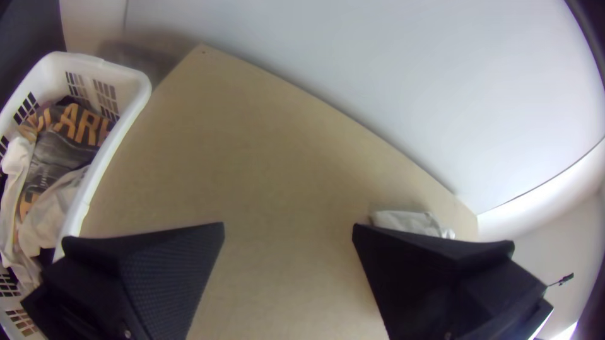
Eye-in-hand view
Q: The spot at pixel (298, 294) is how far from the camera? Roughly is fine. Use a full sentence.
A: The camera sees the spot at pixel (298, 294) at a depth of 27 cm.
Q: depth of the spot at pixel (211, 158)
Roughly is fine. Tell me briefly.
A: The depth of the spot at pixel (211, 158) is 29 cm.
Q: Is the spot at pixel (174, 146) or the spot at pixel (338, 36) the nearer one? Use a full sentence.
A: Comparing the spot at pixel (174, 146) with the spot at pixel (338, 36), the nearer to the camera is the spot at pixel (174, 146).
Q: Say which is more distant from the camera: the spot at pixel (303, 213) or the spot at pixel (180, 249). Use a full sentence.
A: Seen from the camera, of the spot at pixel (303, 213) and the spot at pixel (180, 249) the further one is the spot at pixel (303, 213).
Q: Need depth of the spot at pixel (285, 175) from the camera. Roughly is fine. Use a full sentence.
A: In camera coordinates, the spot at pixel (285, 175) has a depth of 34 cm.
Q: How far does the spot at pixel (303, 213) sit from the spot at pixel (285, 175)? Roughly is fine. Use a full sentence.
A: The distance separating the spot at pixel (285, 175) and the spot at pixel (303, 213) is roughly 7 cm.
